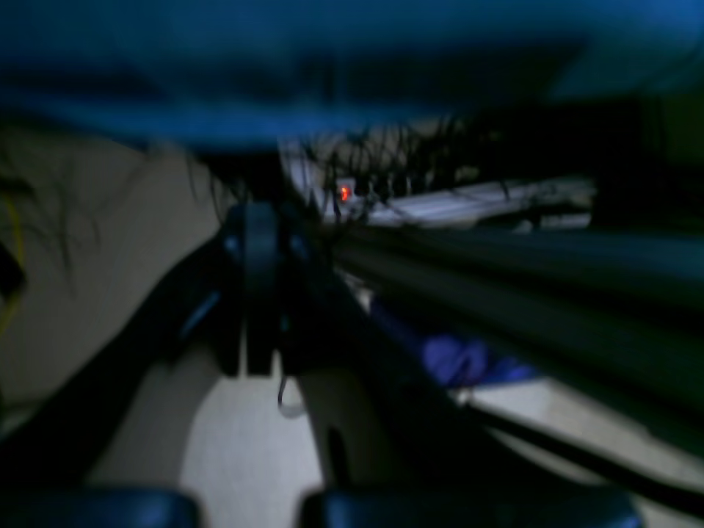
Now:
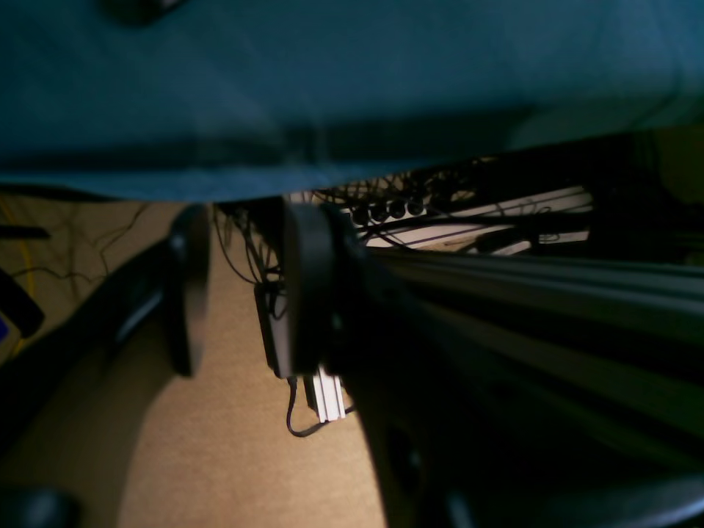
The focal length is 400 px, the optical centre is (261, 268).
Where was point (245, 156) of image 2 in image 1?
[254, 88]
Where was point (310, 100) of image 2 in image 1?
[333, 22]
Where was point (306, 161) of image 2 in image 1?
[323, 98]
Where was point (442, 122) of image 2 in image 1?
[480, 58]
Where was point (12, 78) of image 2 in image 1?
out of view
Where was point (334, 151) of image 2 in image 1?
[355, 88]
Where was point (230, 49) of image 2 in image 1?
out of view
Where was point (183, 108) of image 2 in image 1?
[183, 24]
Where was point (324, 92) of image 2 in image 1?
[349, 13]
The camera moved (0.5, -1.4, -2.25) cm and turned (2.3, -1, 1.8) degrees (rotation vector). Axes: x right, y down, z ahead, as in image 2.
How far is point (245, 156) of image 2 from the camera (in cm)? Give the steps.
In image 1: (254, 88)
Lens distortion: small
With the camera's turn undone = (254, 88) rotated by (-2.3, 1, -1.8) degrees = (256, 107)
Shift in y = 107 - 156 = -49 px
Pixels from centre = 107 - 268 = -161 px
Depth = (focal length * move down - pixels from centre * move ahead) / shift = (400 * (-1.4) - (-161) * (-2.25)) / (-49) = (-560 - 362.25) / (-49) = -922.25 / (-49) = 18.8 cm
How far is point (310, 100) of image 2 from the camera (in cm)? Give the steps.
In image 1: (333, 22)
Lens distortion: small
With the camera's turn undone = (333, 22) rotated by (-2.3, 1, -1.8) degrees = (331, 41)
Shift in y = 41 - 100 = -59 px
Pixels from centre = 41 - 268 = -227 px
Depth = (focal length * move down - pixels from centre * move ahead) / shift = (400 * (-1.4) - (-227) * (-2.25)) / (-59) = (-560 - 510.75) / (-59) = -1070.75 / (-59) = 18.1 cm
